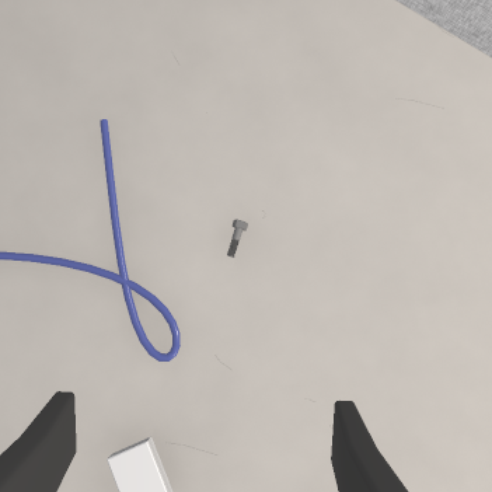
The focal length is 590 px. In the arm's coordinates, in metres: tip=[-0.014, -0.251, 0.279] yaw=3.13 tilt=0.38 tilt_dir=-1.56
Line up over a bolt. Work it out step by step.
Bolt: pixel (236, 236)
Going straight down, the gripper lands at: (228, 368)
Error right in the picture ≈ 0.003 m
Error up in the picture ≈ 0.091 m
Picture right, in the arm's axes = (cos(yaw), sin(yaw)) = (cos(3.13), sin(3.13)) = (-1.000, 0.012)
Picture up, in the arm's axes = (-sin(yaw), cos(yaw)) = (-0.012, -1.000)
Move = error right × picture right + error up × picture up = 0.003 × (-1.000, 0.012) + 0.091 × (-0.012, -1.000) = (-0.004, -0.091) m
Target = tip + move = (-0.014, -0.251) + (-0.004, -0.091) = (-0.018, -0.342) m
Length of the move = √((-0.004)² + (-0.091)²) = 0.091 m
Lined up already (within 0.02 m)? 0.091 ≥ 0.02, so no
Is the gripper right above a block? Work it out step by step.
Block: pixel (140, 478)
Going straight down, the gripper lands at: (228, 368)
Error right in the picture ≈ -0.053 m
Error up in the picture ≈ -0.070 m
Picture right, in the arm's axes = (cos(yaw), sin(yaw)) = (cos(3.13), sin(3.13)) = (-1.000, 0.012)
Picture up, in the arm's axes = (-sin(yaw), cos(yaw)) = (-0.012, -1.000)
Move = error right × picture right + error up × picture up = -0.053 × (-1.000, 0.012) + (-0.070) × (-0.012, -1.000) = (0.054, 0.069) m
Target = tip + move = (-0.014, -0.251) + (0.054, 0.069) = (0.040, -0.182) m
Length of the move = √(0.054² + 0.069²) = 0.088 m
Lined up (within 0.02 m)? 0.088 ≥ 0.02, so no
